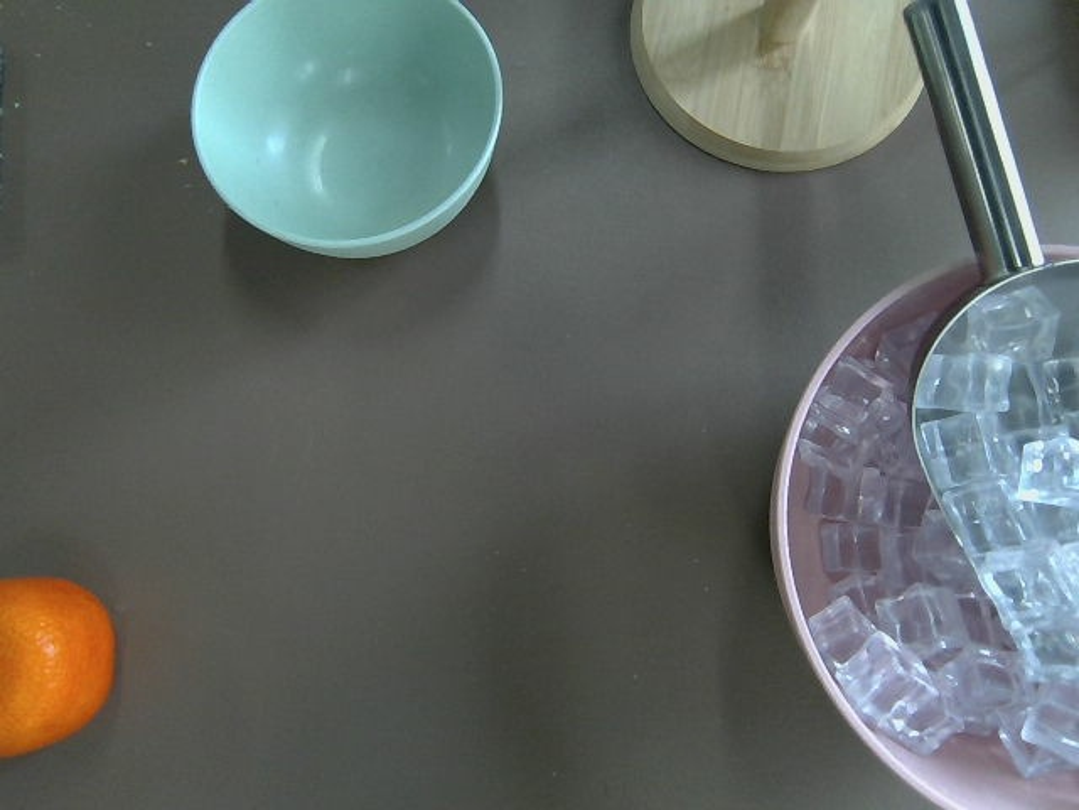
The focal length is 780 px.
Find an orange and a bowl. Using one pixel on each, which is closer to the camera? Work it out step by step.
Orange: at (58, 640), depth ≈ 31.2 cm
Bowl: at (346, 117), depth ≈ 38.7 cm
Depths: 31.2 < 38.7
Closer: orange
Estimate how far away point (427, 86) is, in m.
0.378
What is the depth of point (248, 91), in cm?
35.9
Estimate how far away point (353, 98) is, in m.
0.386
